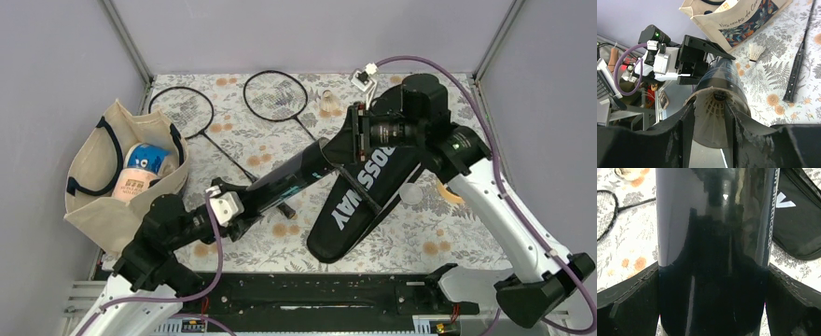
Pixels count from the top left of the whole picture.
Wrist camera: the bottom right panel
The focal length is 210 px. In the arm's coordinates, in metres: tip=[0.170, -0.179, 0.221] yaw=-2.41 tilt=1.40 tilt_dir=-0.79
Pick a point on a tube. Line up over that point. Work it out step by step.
Tube: pixel (715, 189)
Spot straight below the gripper: (713, 267)
Error right in the picture ≈ 0.021 m
Error up in the picture ≈ 0.007 m
Picture right, in the arm's axes = (cos(yaw), sin(yaw)) = (cos(-2.41), sin(-2.41)) = (-0.744, -0.668)
Picture up, in the arm's axes = (-sin(yaw), cos(yaw)) = (0.668, -0.744)
Move = error right × picture right + error up × picture up = 0.021 × (-0.744, -0.668) + 0.007 × (0.668, -0.744) = (-0.011, -0.019) m
Goal = tip + move = (0.170, -0.179) + (-0.011, -0.019) = (0.159, -0.198) m
Length of the move = √((-0.011)² + (-0.019)²) = 0.022 m
Lined up before the move (within 0.02 m)? 0.022 ≥ 0.02, so no
